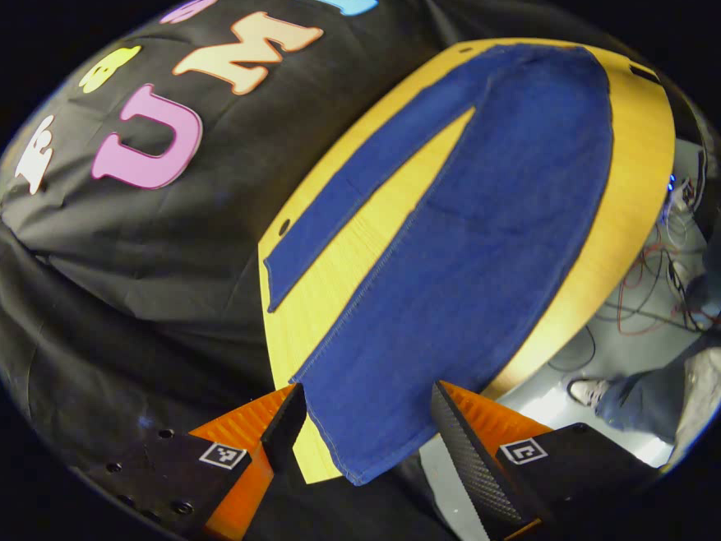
The range from the camera to point [192, 270] is twenty-eight inches.
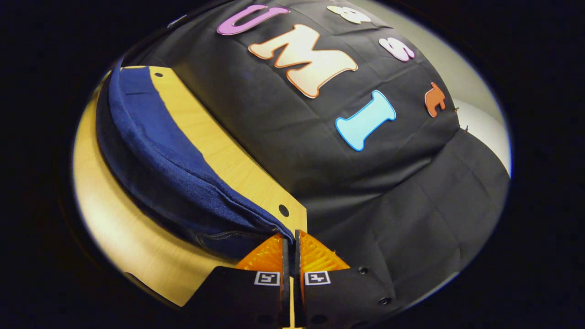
The range from the camera to point [323, 211] is twenty-nine inches.
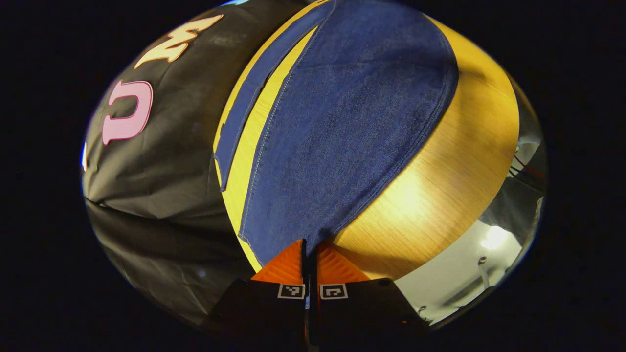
The range from the camera to point [407, 203] is three inches.
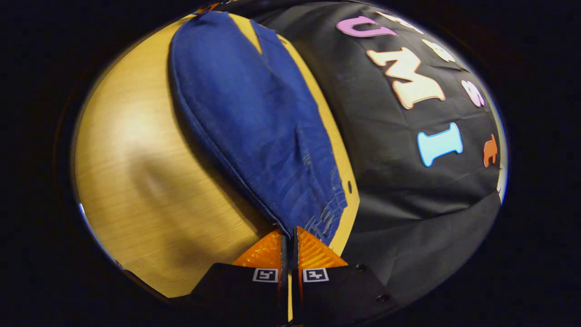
The range from the camera to point [413, 168] is nineteen inches.
